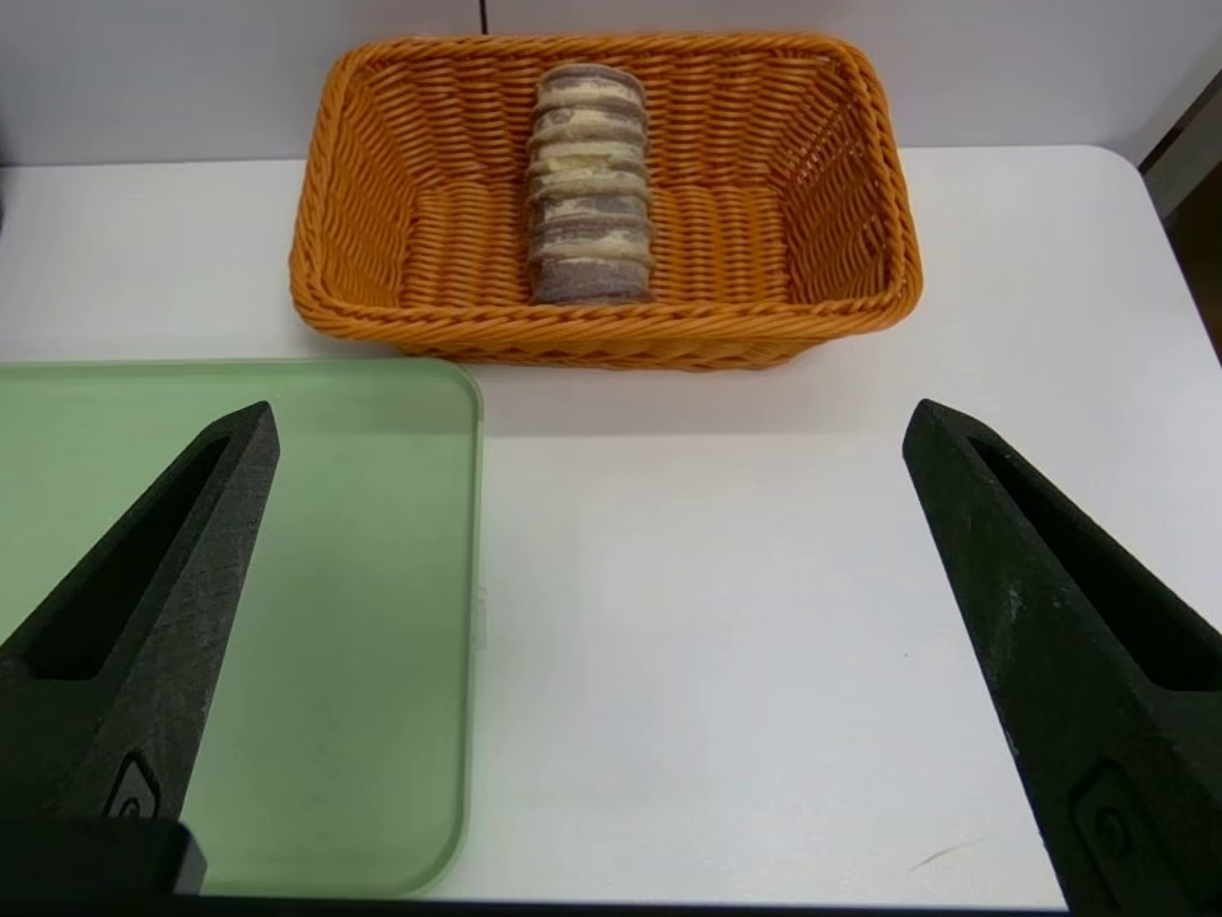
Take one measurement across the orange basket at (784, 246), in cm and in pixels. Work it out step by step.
True size ≈ 29.6 cm
Opposite edges: (301, 205), (907, 199)
Size in pixels = √((907 - 301)² + (205 - 199)²) = 606 px
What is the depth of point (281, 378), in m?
0.469
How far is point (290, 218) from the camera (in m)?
0.528
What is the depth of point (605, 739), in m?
0.375
